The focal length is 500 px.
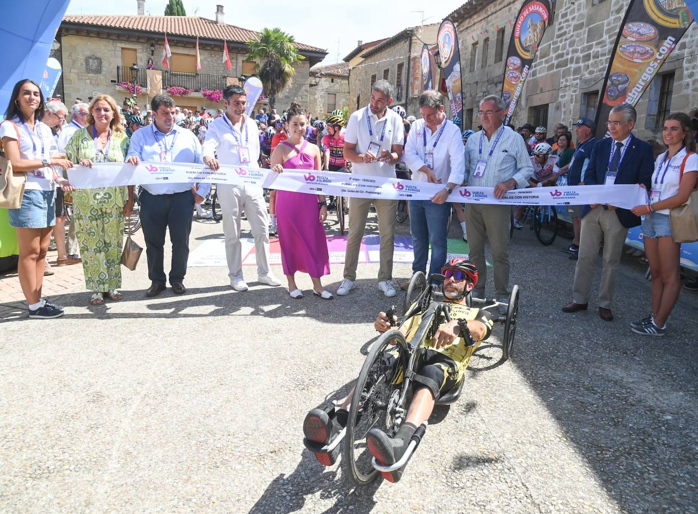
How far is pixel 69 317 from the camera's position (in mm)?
4953

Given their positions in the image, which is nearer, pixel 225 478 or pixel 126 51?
pixel 225 478

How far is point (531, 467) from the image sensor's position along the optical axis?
108 inches

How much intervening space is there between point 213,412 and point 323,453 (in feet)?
3.84

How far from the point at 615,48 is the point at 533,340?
5675mm

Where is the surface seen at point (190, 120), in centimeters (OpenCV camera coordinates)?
(-592, -511, 1862)

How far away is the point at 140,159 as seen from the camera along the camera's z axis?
5246mm

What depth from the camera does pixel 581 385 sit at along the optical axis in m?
3.73

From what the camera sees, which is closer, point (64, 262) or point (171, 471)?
point (171, 471)

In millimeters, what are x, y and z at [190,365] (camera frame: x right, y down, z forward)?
(-1251, 857, 3926)

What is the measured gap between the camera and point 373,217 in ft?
37.5

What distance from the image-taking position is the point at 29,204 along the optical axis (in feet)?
15.0

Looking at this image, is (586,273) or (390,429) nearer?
(390,429)

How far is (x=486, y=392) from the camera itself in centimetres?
362

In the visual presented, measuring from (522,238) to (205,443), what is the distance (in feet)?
26.5

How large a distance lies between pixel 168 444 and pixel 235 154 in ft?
12.1

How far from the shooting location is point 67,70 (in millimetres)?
36594

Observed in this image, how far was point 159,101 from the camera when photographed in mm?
5199

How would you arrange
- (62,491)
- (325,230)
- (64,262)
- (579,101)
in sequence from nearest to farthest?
(62,491) < (64,262) < (325,230) < (579,101)

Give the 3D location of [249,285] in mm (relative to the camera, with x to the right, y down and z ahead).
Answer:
(-1246, 357, 6250)

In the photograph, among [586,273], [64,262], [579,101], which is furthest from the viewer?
[579,101]

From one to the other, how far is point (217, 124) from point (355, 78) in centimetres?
4411

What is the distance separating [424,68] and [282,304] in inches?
557
